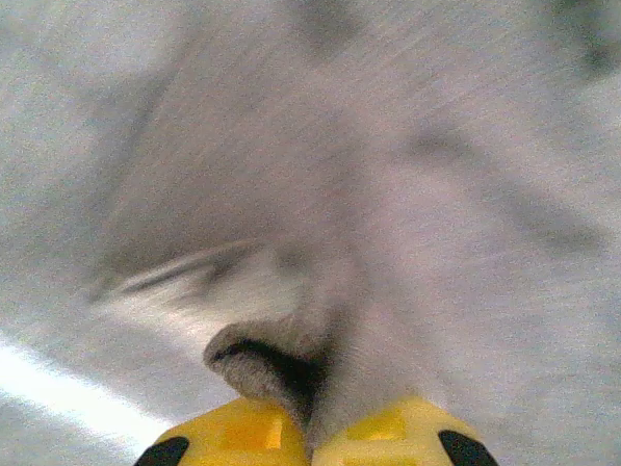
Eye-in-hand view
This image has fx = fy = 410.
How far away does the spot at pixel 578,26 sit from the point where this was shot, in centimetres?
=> ~19.5 centimetres
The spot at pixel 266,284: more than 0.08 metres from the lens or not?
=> Yes
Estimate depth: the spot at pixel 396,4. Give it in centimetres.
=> ~15.7 centimetres
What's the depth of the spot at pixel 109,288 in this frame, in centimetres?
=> ~14.3 centimetres
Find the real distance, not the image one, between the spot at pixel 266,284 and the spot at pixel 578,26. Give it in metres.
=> ~0.191 metres
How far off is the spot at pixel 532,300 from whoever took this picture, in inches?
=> ~9.1 inches
